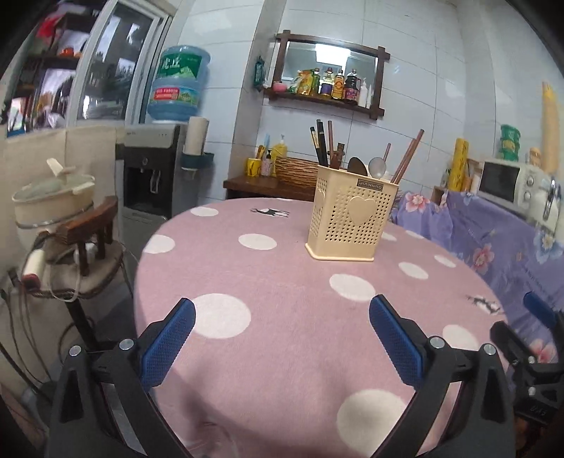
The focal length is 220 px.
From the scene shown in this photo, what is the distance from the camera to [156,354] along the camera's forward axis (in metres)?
0.063

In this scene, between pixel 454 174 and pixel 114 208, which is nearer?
pixel 114 208

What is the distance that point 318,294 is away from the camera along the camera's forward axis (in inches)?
10.85

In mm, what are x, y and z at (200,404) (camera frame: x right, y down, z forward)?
(-61, 126, 117)

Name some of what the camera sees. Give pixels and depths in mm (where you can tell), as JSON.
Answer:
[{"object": "water dispenser", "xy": [154, 169]}, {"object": "pot", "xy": [53, 200]}, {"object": "cream perforated utensil holder", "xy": [350, 218], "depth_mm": 348}, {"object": "round pink polka-dot table", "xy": [282, 317], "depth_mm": 224}]

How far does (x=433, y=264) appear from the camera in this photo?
427mm

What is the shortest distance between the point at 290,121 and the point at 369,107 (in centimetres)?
51.7

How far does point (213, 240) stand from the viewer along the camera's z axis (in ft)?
1.223

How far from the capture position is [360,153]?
126.2cm

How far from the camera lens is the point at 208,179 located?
1.058m

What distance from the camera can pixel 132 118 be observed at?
78.8 cm

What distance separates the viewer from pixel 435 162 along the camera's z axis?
117.6 centimetres

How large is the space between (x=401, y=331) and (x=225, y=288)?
0.219 meters

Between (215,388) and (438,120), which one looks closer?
(215,388)

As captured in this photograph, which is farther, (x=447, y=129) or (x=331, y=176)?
(x=447, y=129)

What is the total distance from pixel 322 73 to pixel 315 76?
6.7cm

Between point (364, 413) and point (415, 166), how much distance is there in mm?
1514

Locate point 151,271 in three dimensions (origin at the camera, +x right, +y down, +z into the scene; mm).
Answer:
(-177, 48, 250)
